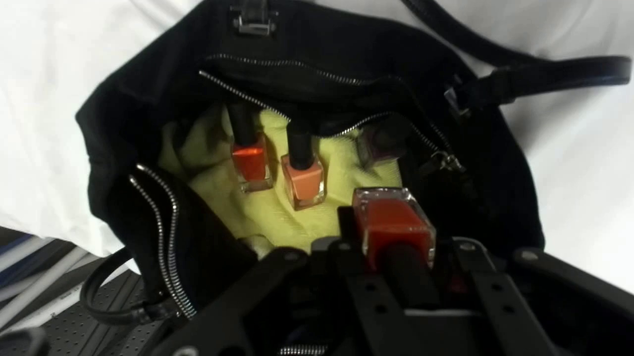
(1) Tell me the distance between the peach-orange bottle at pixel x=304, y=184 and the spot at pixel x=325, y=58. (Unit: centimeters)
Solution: 9.5 centimetres
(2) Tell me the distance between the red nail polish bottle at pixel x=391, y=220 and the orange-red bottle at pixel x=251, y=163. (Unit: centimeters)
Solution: 16.6 centimetres
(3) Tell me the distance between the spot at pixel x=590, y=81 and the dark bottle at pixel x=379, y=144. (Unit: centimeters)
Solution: 12.2 centimetres
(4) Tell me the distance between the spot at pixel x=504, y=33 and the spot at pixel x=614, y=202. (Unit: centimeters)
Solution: 17.6 centimetres
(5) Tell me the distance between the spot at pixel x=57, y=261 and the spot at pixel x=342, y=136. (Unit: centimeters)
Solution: 110.3 centimetres
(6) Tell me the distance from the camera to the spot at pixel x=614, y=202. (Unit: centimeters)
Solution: 30.5 centimetres
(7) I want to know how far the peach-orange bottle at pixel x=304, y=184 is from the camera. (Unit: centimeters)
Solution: 27.1 centimetres
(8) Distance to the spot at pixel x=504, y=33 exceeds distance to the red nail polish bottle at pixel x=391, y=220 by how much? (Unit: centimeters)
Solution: 12.5 centimetres
